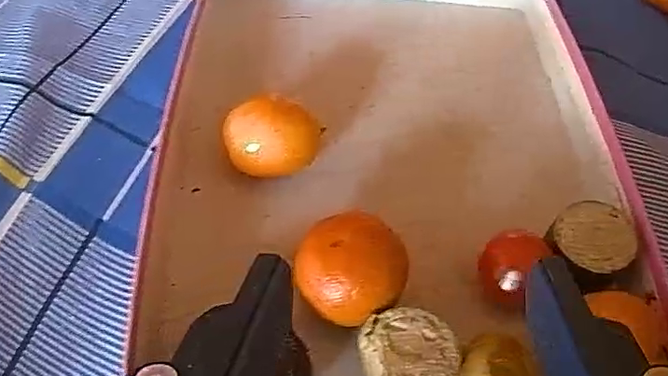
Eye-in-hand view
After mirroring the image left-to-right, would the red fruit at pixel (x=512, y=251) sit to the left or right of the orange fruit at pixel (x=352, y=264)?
Left.
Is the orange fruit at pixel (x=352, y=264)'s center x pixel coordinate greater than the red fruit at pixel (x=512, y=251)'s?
No.
